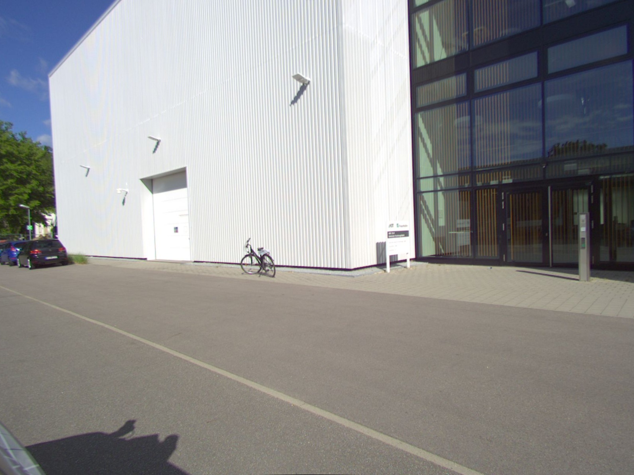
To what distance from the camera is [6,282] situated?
1535 cm

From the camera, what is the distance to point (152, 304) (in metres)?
8.67

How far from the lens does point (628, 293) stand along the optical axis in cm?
735

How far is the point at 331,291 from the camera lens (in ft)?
29.7

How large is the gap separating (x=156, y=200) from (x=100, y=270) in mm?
5156

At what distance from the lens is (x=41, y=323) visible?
23.7 ft

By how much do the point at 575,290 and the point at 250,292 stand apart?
6.88 metres

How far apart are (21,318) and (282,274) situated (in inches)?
261

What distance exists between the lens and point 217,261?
16.6 metres

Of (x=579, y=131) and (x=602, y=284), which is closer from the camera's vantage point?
(x=602, y=284)

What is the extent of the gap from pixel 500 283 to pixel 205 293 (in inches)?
278

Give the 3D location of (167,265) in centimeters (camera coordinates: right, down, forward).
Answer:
(-691, 127, 1824)

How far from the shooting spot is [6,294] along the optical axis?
11.9 metres

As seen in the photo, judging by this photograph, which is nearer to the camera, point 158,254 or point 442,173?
point 442,173

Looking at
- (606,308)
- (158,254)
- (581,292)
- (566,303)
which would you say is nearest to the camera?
(606,308)

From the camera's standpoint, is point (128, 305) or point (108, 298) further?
point (108, 298)

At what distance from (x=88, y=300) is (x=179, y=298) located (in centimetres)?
259

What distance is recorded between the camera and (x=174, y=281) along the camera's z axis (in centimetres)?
1253

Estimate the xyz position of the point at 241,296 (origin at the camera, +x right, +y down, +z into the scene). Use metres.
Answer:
(-1.71, 1.30, 8.94)

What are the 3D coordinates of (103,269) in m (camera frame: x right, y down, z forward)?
(-9.97, 1.45, 18.37)

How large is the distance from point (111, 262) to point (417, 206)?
17656mm

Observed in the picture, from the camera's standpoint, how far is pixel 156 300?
9186mm

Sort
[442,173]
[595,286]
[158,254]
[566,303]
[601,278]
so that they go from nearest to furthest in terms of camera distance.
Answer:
[566,303], [595,286], [601,278], [442,173], [158,254]
